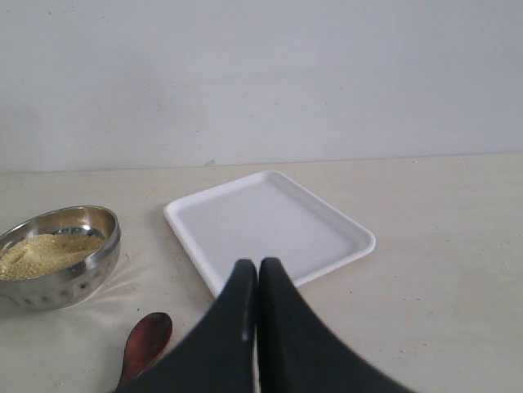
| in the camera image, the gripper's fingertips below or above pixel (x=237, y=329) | Above. |
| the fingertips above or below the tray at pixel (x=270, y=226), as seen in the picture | Below. |
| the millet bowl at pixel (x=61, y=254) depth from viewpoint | 44.9 centimeters. |
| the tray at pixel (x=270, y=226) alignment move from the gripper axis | 1.8 centimeters to the right, 17.0 centimeters down. |
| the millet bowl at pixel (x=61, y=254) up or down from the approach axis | Down. |
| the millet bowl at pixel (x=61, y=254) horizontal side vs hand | Left. |
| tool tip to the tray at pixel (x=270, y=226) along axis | 37.2 centimeters. |
